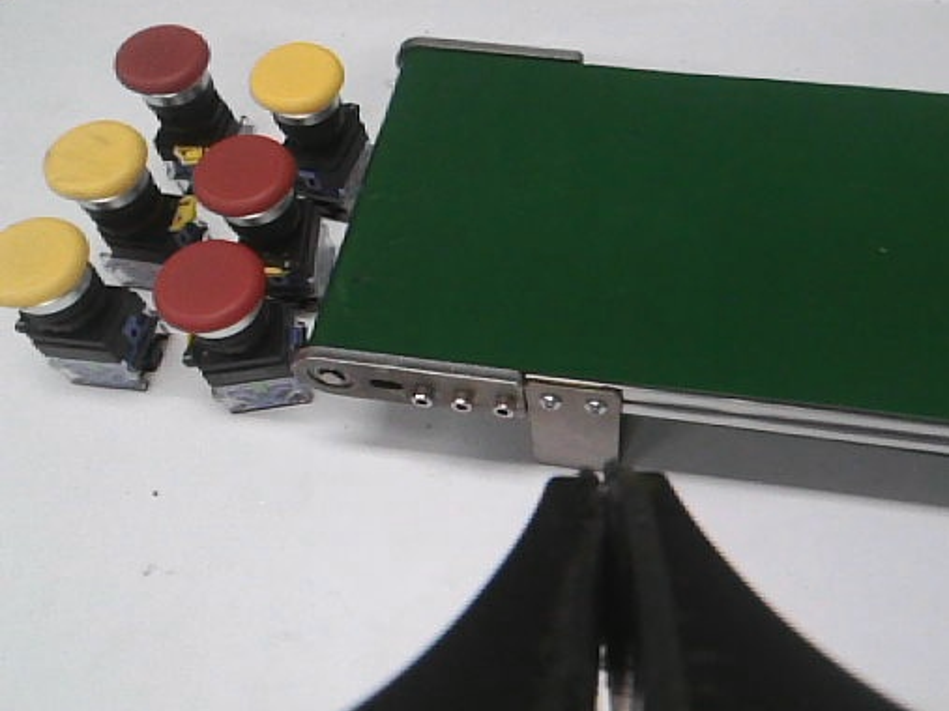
> the larger bright yellow round button at (x=296, y=77) broader than 0.087m
no
